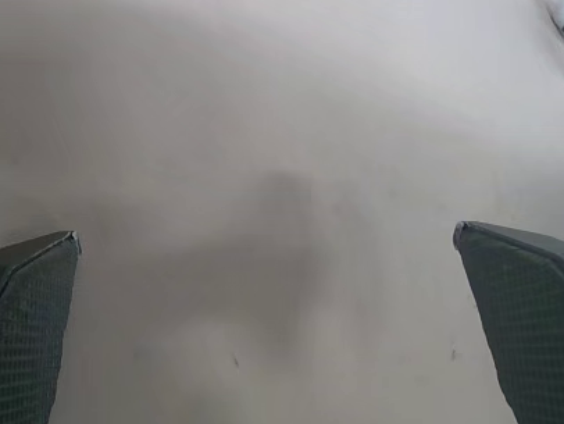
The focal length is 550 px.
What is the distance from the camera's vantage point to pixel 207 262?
4.72 inches

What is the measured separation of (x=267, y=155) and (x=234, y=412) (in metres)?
0.068

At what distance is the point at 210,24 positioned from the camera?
0.155m

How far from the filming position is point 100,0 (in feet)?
0.432

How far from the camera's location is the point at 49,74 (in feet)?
0.370

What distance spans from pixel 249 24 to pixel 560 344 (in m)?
0.128

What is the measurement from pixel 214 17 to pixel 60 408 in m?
0.116

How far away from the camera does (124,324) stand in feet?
0.330

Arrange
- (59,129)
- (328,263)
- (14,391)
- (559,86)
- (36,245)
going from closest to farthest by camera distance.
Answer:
(14,391), (36,245), (59,129), (328,263), (559,86)

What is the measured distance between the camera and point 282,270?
5.26 inches

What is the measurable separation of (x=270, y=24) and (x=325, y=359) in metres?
0.105

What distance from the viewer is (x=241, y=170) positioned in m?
0.138

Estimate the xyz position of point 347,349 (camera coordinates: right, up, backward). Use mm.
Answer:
(16, -34, -137)

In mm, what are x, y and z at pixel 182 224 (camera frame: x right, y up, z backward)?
(-22, -3, -120)

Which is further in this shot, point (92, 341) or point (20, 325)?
point (92, 341)

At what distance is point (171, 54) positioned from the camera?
0.459 ft

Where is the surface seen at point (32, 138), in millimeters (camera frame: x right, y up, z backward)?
(-49, 15, -104)

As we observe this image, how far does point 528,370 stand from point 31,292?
0.235 feet

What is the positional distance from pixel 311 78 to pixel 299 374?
0.314 feet

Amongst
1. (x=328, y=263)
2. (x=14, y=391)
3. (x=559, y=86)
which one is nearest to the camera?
(x=14, y=391)

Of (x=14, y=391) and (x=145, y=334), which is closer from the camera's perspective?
(x=14, y=391)

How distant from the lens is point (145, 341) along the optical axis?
10.2 cm

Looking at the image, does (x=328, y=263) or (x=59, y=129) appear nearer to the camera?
(x=59, y=129)
